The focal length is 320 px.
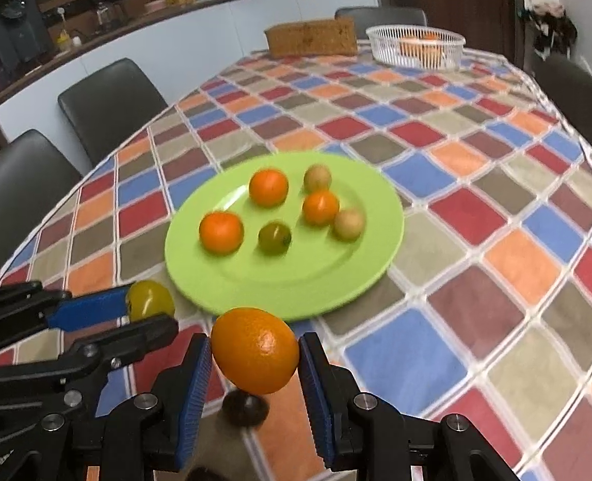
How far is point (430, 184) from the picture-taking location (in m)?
0.33

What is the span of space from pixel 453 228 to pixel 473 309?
89mm

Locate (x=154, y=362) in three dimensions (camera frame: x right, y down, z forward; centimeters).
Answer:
(-10.9, 9.6, 21.9)

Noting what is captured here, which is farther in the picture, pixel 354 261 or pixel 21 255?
pixel 21 255

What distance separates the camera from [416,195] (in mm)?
316

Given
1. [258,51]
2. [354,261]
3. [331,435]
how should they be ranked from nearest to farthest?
[331,435] → [354,261] → [258,51]

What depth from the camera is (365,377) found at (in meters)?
0.19

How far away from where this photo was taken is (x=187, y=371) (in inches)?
3.32

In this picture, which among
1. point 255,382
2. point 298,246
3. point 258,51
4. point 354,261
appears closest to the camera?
point 255,382

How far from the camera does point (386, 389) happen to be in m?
0.19

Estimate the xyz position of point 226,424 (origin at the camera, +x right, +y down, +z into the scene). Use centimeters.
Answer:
(-4.3, 12.1, 18.0)

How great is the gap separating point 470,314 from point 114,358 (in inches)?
9.24

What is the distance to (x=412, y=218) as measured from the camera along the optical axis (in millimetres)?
294

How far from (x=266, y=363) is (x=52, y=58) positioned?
1.60 metres

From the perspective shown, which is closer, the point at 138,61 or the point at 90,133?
the point at 90,133

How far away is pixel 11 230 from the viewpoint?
0.59 metres

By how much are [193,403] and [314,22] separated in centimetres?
98.2

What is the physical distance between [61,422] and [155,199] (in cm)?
36.8

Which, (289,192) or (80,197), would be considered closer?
(289,192)

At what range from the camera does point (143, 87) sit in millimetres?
1010

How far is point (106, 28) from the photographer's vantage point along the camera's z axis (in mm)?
1142

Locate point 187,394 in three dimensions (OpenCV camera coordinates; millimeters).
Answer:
(-29, 42, 76)

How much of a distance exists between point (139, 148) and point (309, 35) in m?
0.58
